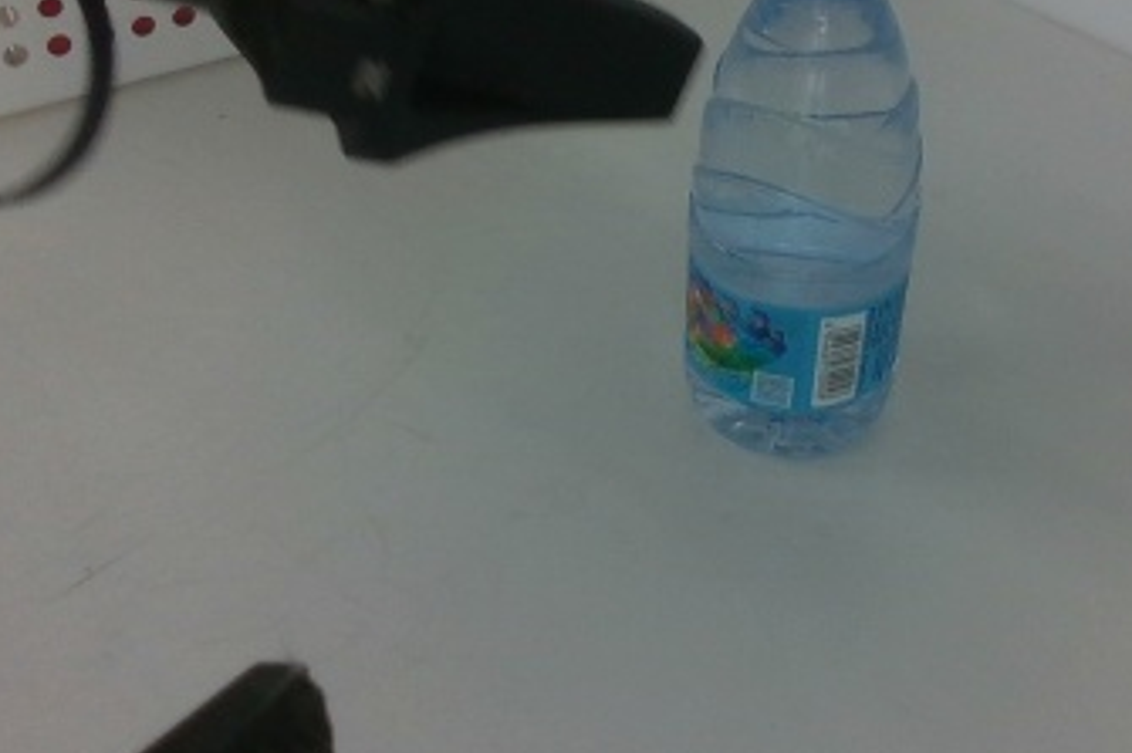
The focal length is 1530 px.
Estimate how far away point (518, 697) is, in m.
0.39
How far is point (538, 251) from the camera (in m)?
0.54
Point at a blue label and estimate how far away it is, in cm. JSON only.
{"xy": [802, 352], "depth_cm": 41.9}
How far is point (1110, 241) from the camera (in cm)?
54.8
